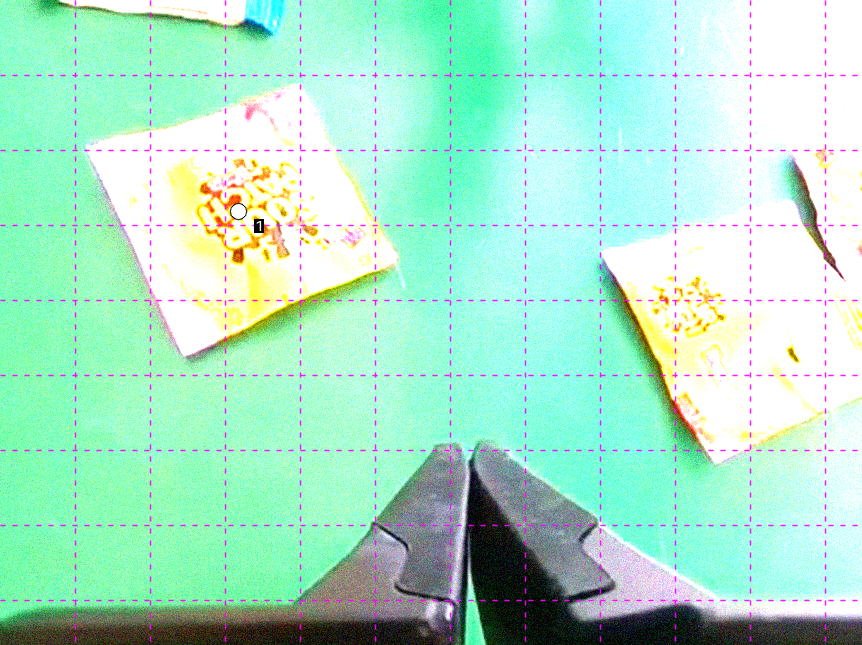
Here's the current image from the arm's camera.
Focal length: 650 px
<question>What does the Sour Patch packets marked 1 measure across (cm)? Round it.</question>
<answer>8</answer>
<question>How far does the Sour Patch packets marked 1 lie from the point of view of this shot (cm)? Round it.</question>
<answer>21</answer>
